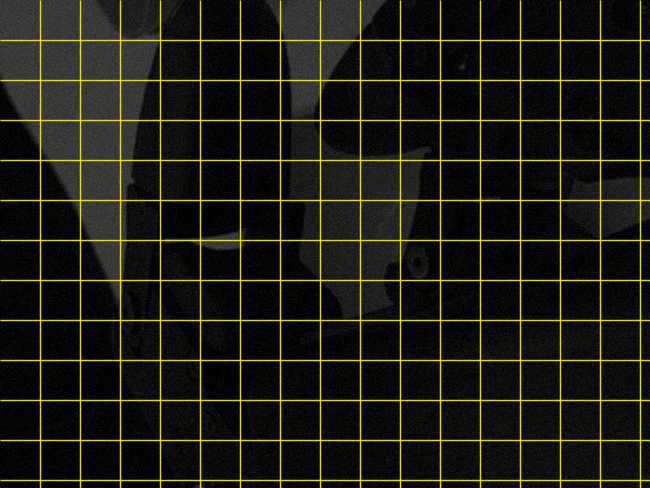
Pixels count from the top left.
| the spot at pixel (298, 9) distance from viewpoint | 31.6 centimeters |
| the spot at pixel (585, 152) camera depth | 8.9 centimeters |
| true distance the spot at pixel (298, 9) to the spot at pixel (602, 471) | 27.4 centimeters |
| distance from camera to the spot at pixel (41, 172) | 90.7 centimeters |
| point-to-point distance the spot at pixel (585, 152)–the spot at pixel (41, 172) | 89.0 centimeters |
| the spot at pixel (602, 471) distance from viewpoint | 6.5 centimeters |
